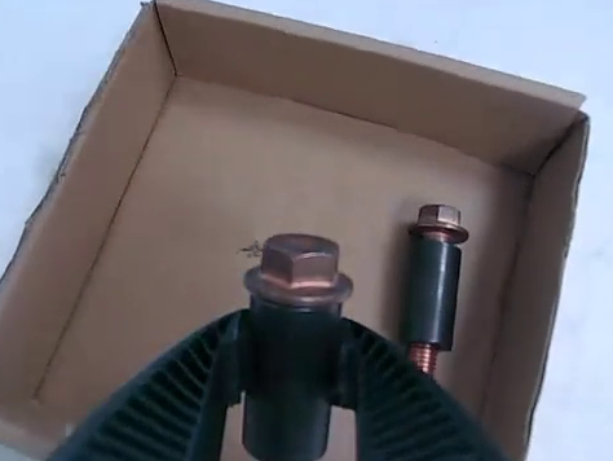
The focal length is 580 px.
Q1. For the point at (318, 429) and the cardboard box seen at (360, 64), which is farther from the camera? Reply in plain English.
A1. The cardboard box seen at (360, 64), I'd say.

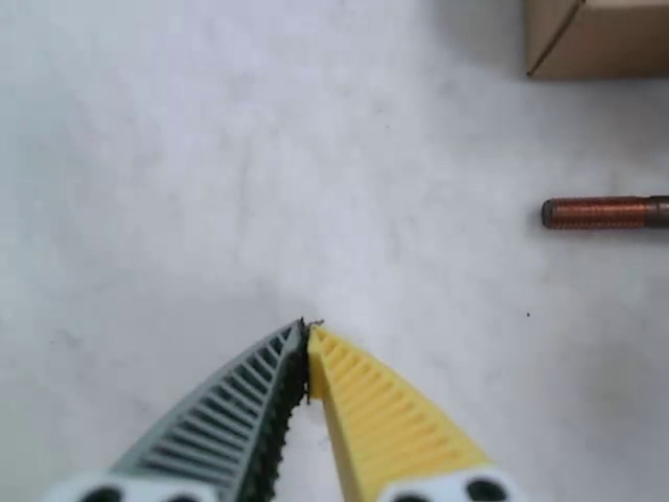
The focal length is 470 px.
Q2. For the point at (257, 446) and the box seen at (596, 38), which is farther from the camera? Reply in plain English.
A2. The box seen at (596, 38), I'd say.

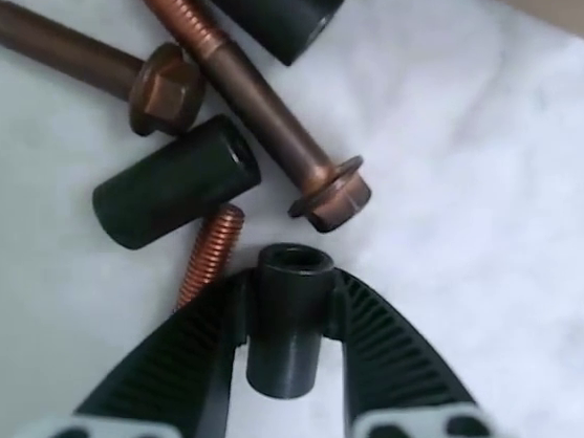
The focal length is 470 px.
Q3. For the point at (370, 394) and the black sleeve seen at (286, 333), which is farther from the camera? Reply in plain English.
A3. The black sleeve seen at (286, 333), I'd say.

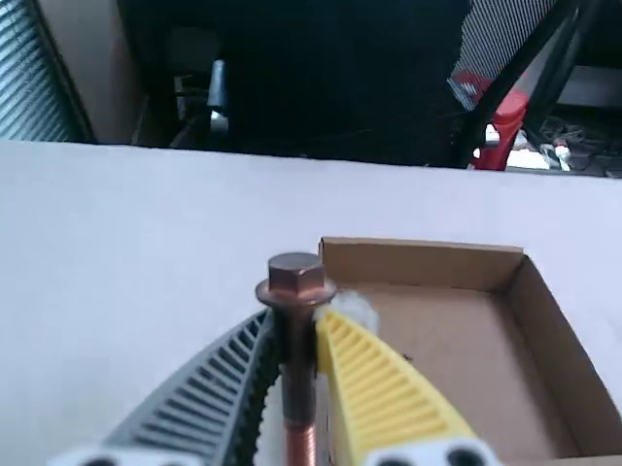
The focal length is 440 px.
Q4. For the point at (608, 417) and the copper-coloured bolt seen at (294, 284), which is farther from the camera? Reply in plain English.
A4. The point at (608, 417), I'd say.

